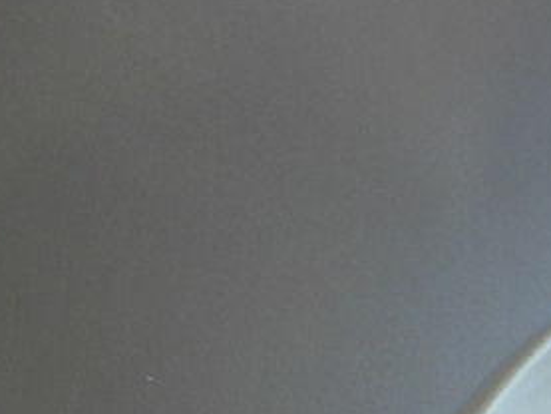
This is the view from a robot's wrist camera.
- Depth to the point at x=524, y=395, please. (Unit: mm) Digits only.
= 177
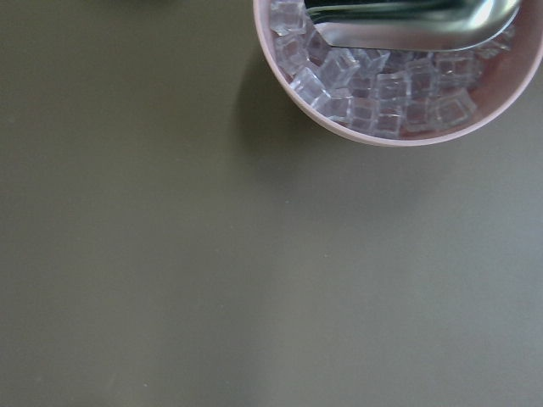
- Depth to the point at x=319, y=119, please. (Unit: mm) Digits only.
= 276
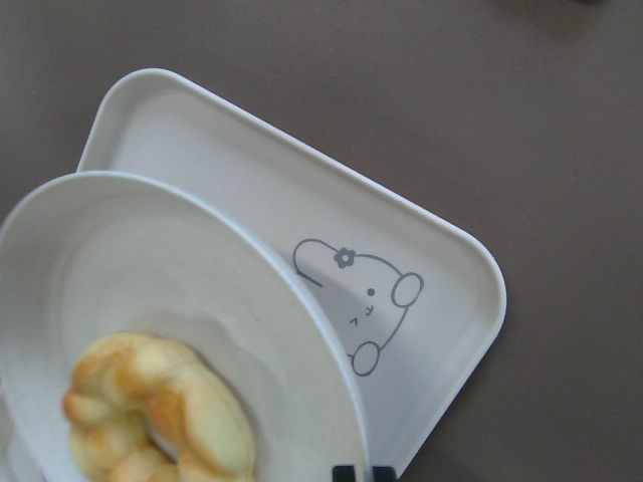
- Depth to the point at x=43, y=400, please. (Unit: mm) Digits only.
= 223
